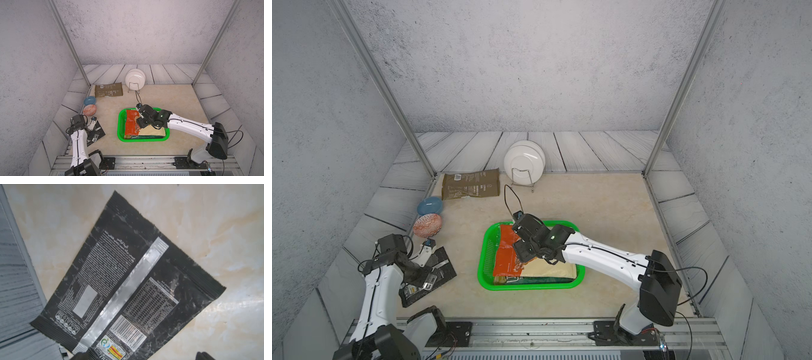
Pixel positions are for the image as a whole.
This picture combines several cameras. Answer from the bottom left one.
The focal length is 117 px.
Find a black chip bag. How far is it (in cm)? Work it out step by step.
Location: (129, 286)
Opposite edges: (71, 351), (169, 240)
Span in pixels = sqrt((169 - 71)**2 + (351 - 240)**2) = 148 px
Real span ~ 19.8 cm
Depth = focal length * real span / span in pixels = 117 * 19.8 / 148 = 15.7 cm
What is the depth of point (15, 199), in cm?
14.9
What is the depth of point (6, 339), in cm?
16.1
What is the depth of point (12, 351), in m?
0.17
